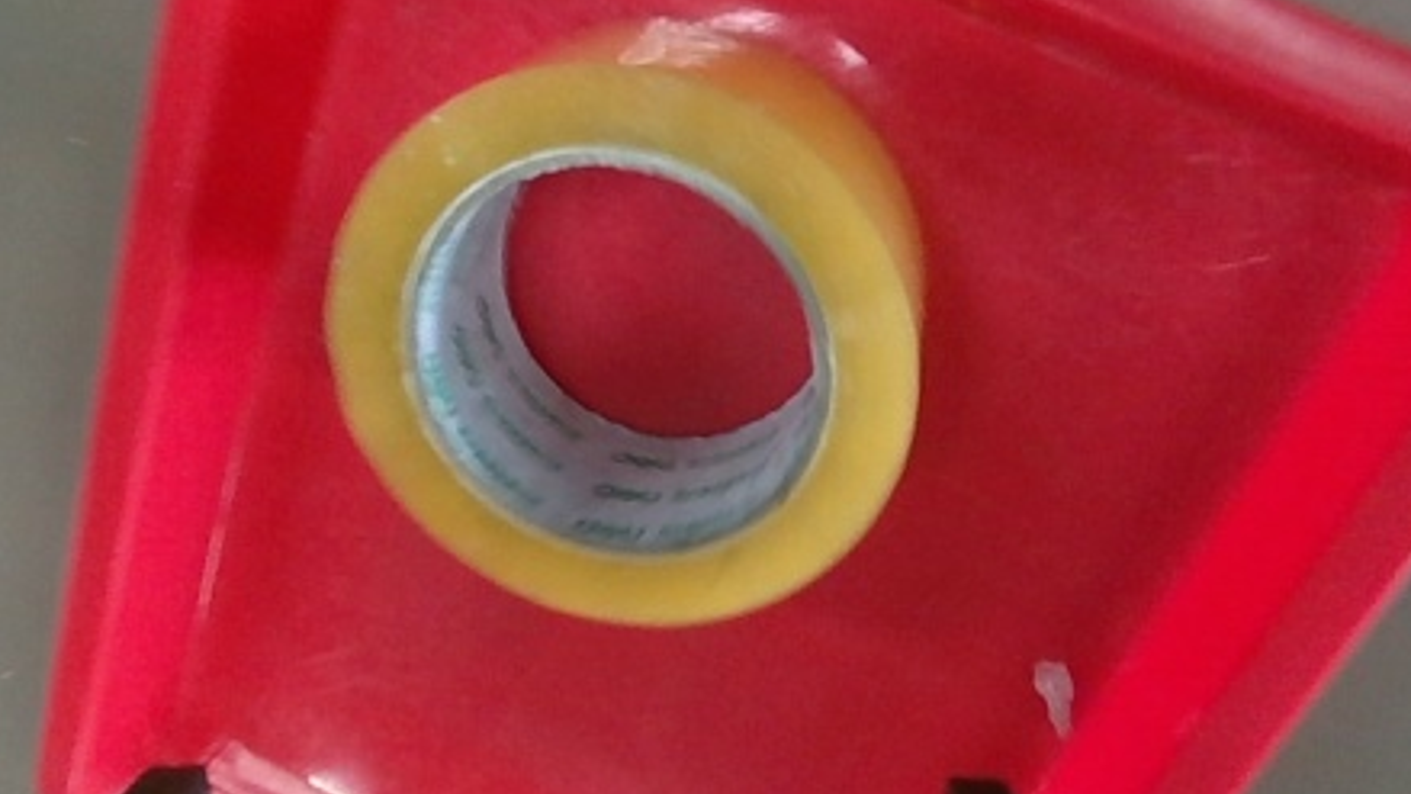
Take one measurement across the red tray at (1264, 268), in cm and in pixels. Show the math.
True span ≈ 26.2 cm
Edges: (129, 241), (1298, 709)
Apparent span = √((1298 - 129)² + (709 - 241)²) = 1259 px
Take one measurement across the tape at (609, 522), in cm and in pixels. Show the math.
True span ≈ 10.9 cm
Edges: (529, 68), (748, 607)
Apparent span = √((748 - 529)² + (607 - 68)²) = 582 px
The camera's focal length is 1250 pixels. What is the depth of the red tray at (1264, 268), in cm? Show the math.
Depth = focal length × true span / apparent span = 1250 × 26.2 / 1259 = 26.0 cm
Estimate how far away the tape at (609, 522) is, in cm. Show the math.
Depth = focal length × true span / apparent span = 1250 × 10.9 / 582 = 23.4 cm
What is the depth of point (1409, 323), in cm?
22.9
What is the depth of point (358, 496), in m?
0.316
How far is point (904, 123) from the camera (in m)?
0.250
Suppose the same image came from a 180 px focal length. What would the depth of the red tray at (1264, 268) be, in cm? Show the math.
Depth = focal length × true span / apparent span = 180 × 26.2 / 1259 = 3.7 cm
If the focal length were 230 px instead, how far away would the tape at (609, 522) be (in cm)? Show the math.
Depth = focal length × true span / apparent span = 230 × 10.9 / 582 = 4.3 cm
